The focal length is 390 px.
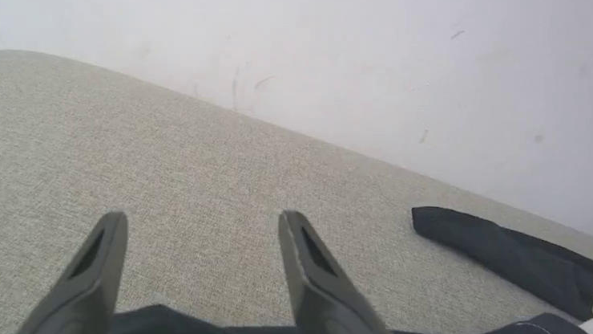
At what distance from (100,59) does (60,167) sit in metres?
0.381

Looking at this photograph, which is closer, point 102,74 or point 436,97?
point 102,74

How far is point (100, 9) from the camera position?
1.713 ft

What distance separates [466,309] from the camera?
260 millimetres

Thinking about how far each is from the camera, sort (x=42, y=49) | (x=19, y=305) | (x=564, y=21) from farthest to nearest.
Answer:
(x=42, y=49) > (x=564, y=21) > (x=19, y=305)

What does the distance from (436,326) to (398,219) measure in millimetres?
99

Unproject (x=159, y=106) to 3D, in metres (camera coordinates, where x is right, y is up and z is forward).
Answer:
(-0.134, 0.059, 0.375)

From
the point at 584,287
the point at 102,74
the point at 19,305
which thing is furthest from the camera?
the point at 102,74

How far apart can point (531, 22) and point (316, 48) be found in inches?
9.28

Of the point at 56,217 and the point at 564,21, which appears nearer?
the point at 56,217

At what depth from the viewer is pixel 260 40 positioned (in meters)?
0.526

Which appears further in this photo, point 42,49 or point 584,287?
point 42,49

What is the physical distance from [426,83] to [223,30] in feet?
0.877

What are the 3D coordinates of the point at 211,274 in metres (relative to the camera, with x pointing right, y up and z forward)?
(-0.046, -0.059, 0.211)

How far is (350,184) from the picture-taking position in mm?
351

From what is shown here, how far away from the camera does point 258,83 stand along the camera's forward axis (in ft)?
1.825

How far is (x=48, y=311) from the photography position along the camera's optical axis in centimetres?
6.5

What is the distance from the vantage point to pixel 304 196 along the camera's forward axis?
0.307 meters

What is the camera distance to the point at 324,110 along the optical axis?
0.565 m

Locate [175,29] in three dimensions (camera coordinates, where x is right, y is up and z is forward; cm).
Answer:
(-16.6, 19.0, 52.8)

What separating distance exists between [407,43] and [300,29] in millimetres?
130

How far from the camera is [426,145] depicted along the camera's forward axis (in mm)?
575

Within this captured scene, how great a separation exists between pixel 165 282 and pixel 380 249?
0.147 metres
